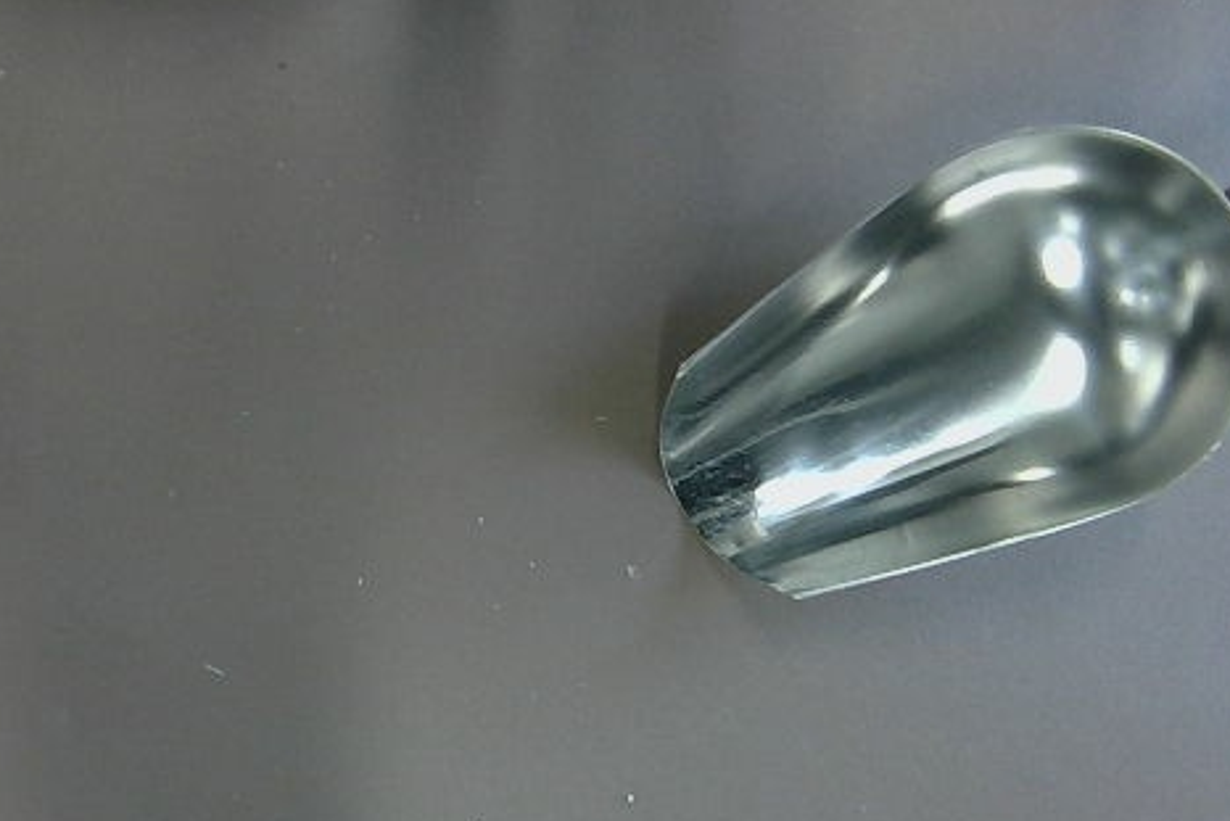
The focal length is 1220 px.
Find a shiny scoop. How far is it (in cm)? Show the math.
Pixel: (1025, 347)
Edges: (941, 169), (1053, 530)
Apparent span = √((1053 - 941)² + (530 - 169)²) = 378 px
Physical span ≈ 9.8 cm
Depth = focal length × physical span / apparent span = 1220 × 9.8 / 378 = 31.6 cm
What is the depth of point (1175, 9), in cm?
34.1
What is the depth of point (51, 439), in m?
0.337
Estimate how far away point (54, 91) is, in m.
0.338
